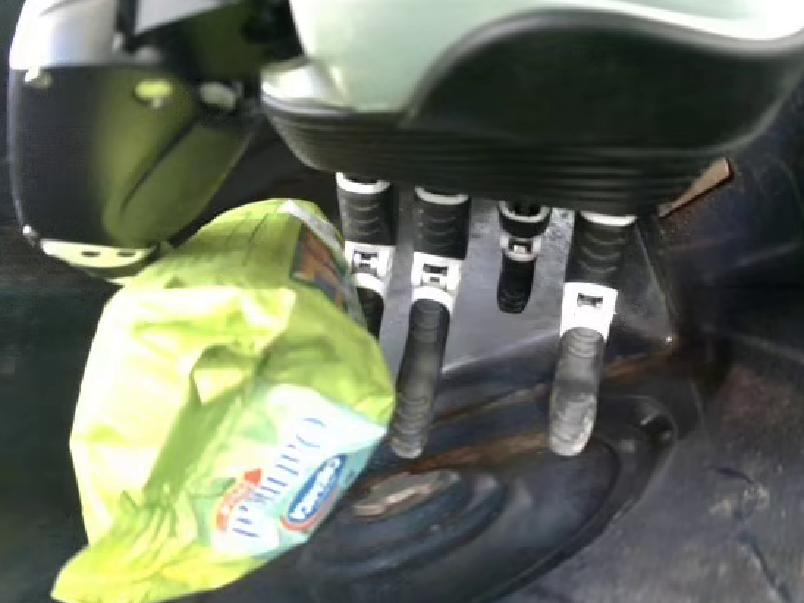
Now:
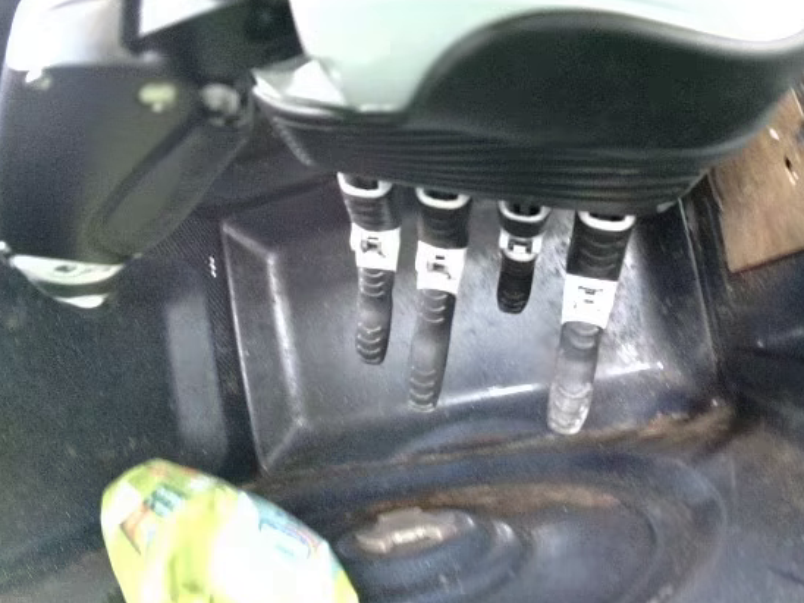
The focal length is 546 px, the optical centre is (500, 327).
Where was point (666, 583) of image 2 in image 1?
[628, 496]
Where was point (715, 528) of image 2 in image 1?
[666, 444]
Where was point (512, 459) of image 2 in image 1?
[489, 419]
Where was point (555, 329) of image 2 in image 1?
hidden
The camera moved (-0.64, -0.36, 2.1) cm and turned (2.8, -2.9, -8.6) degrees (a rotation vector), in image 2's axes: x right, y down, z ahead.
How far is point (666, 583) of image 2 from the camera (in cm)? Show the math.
Same point in image 1: (628, 496)
Lens distortion: too large to triangulate
Depth: about 12.6 cm
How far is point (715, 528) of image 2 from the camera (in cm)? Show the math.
Same point in image 1: (666, 444)
Lens distortion: too large to triangulate
Depth: about 14.8 cm
